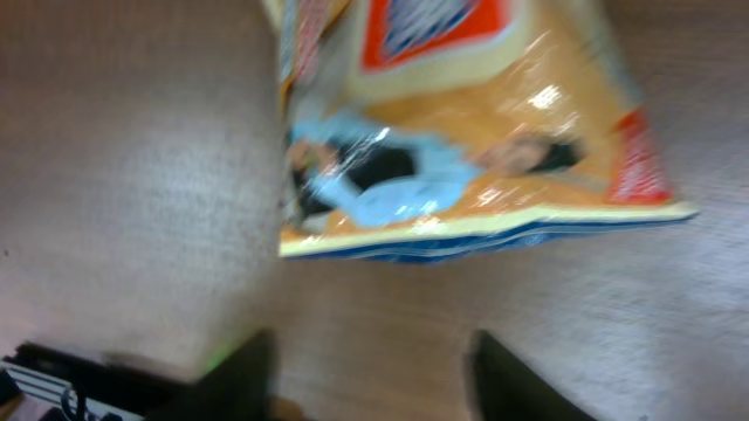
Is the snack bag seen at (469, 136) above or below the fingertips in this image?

above

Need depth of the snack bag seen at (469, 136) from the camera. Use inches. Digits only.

3.6

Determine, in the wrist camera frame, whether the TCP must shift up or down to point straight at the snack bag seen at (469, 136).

up

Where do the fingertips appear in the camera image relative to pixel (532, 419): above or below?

above

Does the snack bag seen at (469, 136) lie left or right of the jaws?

right

